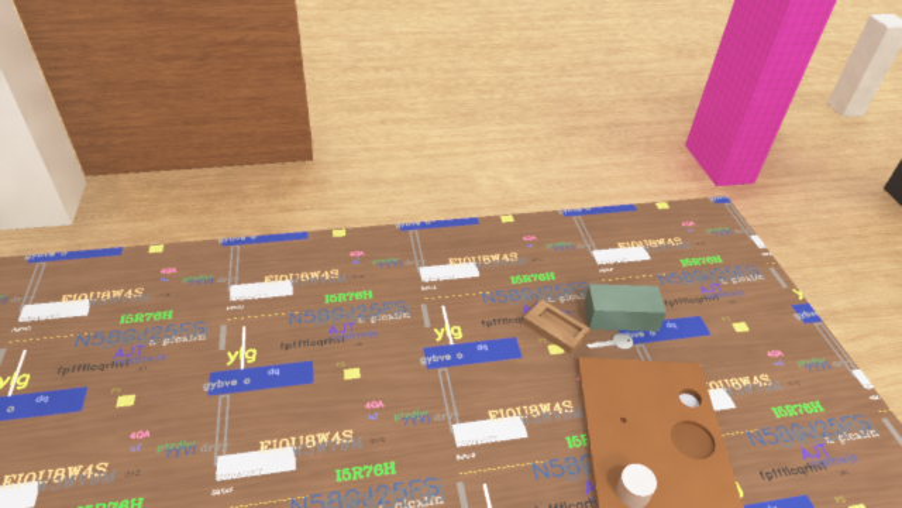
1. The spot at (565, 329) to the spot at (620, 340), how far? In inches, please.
2.6 in
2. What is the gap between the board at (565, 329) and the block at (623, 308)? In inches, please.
0.4 in
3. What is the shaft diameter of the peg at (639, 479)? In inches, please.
1.2 in
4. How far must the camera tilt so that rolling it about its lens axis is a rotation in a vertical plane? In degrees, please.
43°
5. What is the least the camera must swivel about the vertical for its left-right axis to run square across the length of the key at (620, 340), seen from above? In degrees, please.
77°
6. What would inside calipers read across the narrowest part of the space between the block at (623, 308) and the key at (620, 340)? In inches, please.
0.3 in
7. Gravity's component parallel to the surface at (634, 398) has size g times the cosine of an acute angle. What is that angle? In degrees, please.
90°
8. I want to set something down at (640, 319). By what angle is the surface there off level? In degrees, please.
89°
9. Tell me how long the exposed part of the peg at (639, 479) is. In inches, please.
1.0 in
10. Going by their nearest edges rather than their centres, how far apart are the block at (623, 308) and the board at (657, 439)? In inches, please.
2.0 in
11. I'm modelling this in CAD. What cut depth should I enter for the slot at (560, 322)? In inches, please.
0.3 in
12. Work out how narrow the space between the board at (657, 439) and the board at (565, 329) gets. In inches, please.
0.5 in
